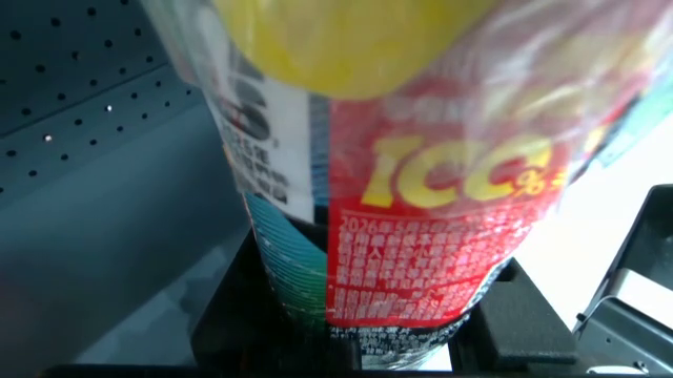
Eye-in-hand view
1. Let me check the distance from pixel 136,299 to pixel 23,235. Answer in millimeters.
102 millimetres
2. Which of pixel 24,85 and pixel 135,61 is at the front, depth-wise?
Pixel 24,85
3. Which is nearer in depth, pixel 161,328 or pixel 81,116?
Pixel 161,328
